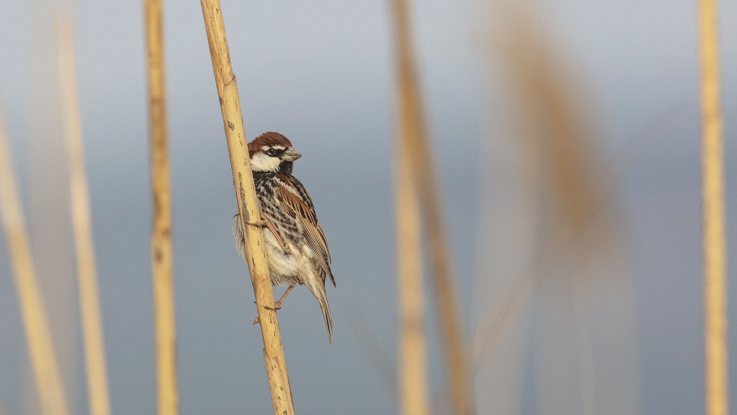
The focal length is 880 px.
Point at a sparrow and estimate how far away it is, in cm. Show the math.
Location: (287, 223)
Edges: (261, 134), (329, 341)
Apparent size = sqrt((329 - 261)**2 + (341 - 134)**2) = 218 px
Real size ~ 13.5 cm
Depth = focal length * real size / apparent size = 880 * 13.5 / 218 = 54.5 cm
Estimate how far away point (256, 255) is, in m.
0.380
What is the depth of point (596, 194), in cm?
33.3
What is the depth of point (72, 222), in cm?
33.5
